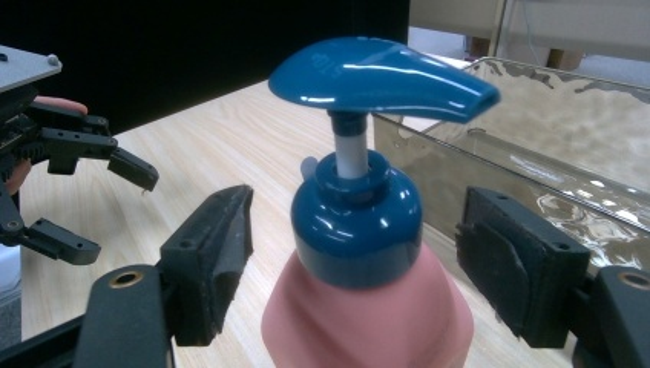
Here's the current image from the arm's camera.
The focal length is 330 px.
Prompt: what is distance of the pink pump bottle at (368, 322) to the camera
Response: ~3.7 inches

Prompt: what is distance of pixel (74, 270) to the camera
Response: ~10.2 inches

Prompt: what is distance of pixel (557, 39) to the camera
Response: ~55.4 inches

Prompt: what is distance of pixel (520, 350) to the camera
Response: ~7.0 inches

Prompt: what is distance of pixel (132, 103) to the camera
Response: ~36.6 inches

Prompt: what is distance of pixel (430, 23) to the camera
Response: ~71.5 inches

